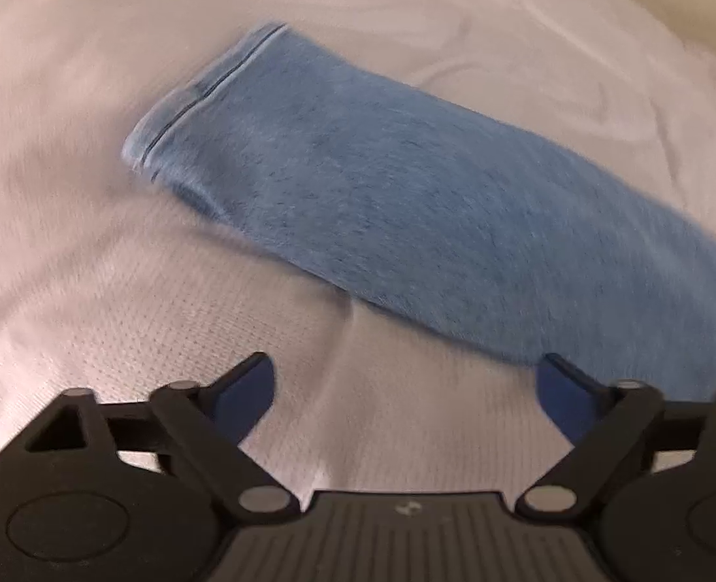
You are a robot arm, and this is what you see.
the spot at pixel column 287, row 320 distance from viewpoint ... 19.9cm
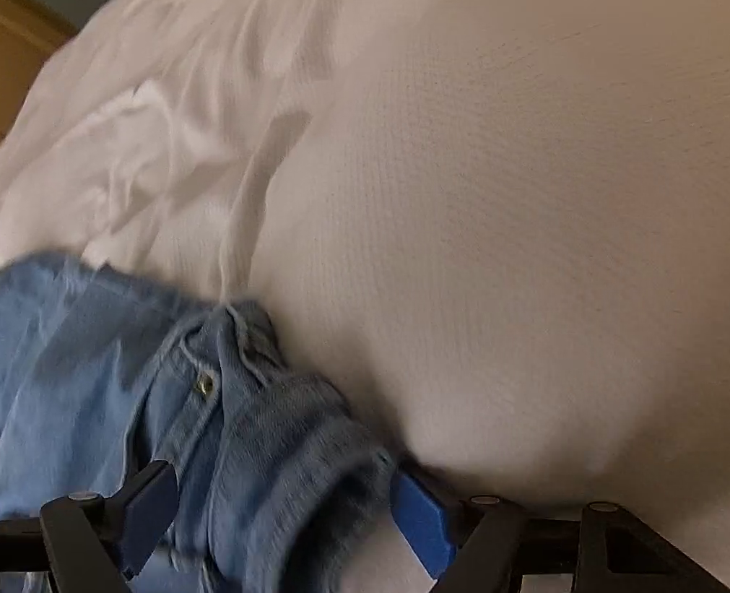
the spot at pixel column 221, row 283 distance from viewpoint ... 27.1cm
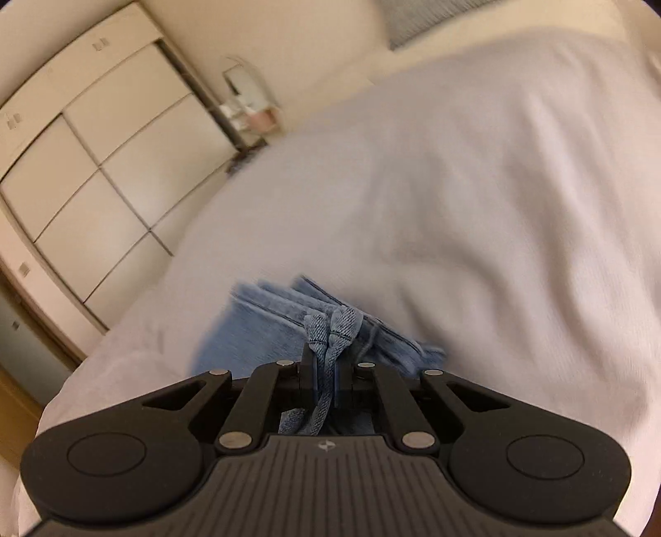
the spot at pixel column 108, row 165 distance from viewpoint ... 169.0cm
